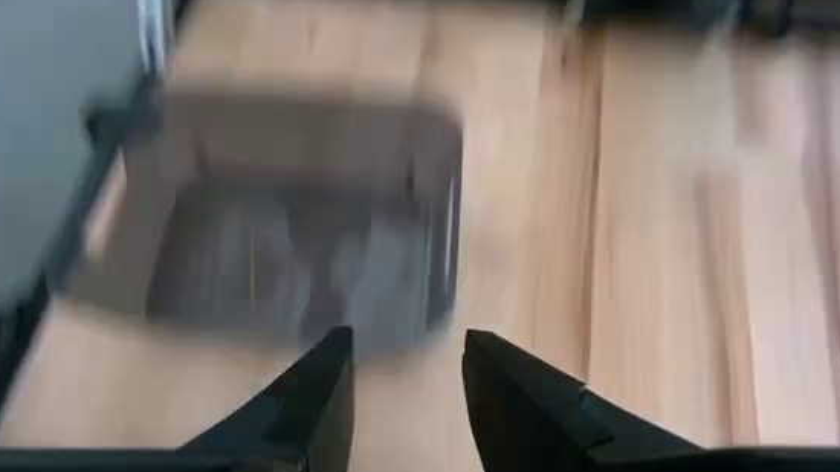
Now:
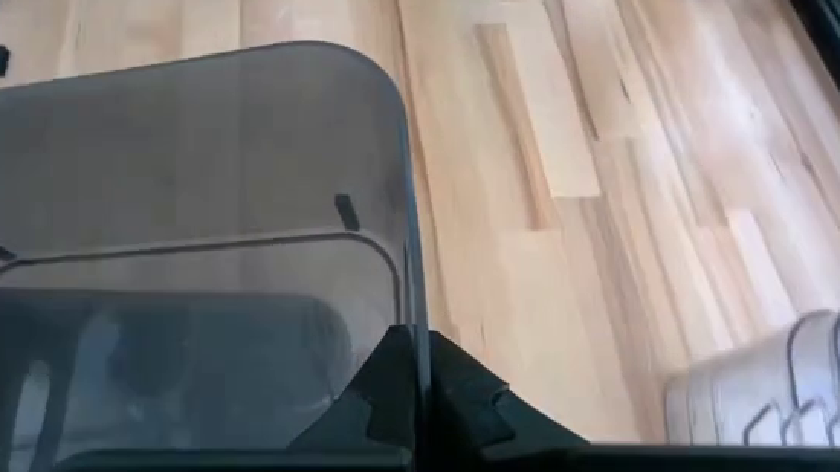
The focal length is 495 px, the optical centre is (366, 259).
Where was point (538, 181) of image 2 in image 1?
[744, 416]
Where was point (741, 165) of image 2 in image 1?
out of view
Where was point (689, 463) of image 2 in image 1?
on the gripper
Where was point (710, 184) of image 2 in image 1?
out of view
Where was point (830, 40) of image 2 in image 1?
out of view
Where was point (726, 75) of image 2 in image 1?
out of view
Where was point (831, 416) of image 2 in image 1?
out of view
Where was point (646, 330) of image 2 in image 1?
out of view
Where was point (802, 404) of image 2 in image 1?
out of view
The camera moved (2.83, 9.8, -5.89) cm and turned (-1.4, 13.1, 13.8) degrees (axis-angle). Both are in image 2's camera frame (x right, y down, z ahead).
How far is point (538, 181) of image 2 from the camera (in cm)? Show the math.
Same point in image 1: (744, 416)
Lens distortion: small
With the camera's turn undone = (744, 416) rotated by (1.4, -13.1, -13.8) degrees = (609, 314)
Disparity in y = 314 - 181 = 133 px
Pixels from centre = 314 - 259 = 55 px
Depth = (focal length * move down - pixels from centre * move ahead) / disparity = (495 * 9.8 - 55 * (-5.89)) / 133 = (4851 - (-323.95)) / 133 = 5174.95 / 133 = 38.9 cm
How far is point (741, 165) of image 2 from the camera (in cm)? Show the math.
Same point in image 1: out of view, so can't triangulate
Depth by eye ~ 40.7 cm
